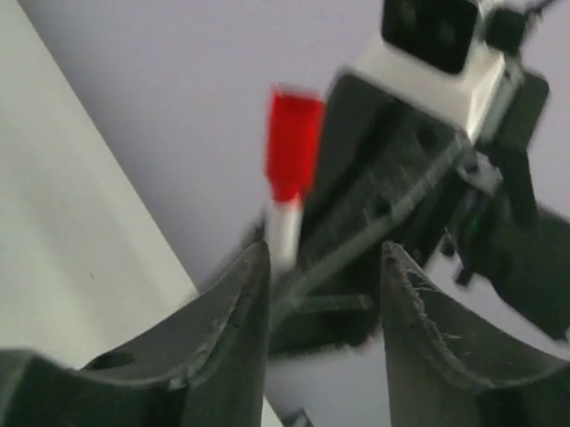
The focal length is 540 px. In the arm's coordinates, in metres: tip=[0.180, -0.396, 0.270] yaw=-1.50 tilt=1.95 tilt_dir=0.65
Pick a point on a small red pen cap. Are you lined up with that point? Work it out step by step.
Small red pen cap: pixel (297, 107)
Spot straight below the gripper: below the picture
Gap right in the picture ≈ -0.038 m
Gap up in the picture ≈ -0.005 m (as if seen from straight overhead; perspective puts the point's pixel above the landing spot)
Picture right, in the arm's axes = (cos(yaw), sin(yaw)) = (cos(-1.50), sin(-1.50)) = (0.071, -0.997)
Picture up, in the arm's axes = (-sin(yaw), cos(yaw)) = (0.997, 0.071)
Move = gap right × picture right + gap up × picture up = -0.038 × (0.071, -0.997) + (-0.005) × (0.997, 0.071) = (-0.008, 0.038) m
Goal = tip + move = (0.180, -0.396) + (-0.008, 0.038) = (0.172, -0.358) m
Distance to move = √((-0.008)² + 0.038²) = 0.039 m
Lined up (within 0.02 m)? 0.039 ≥ 0.02, so no
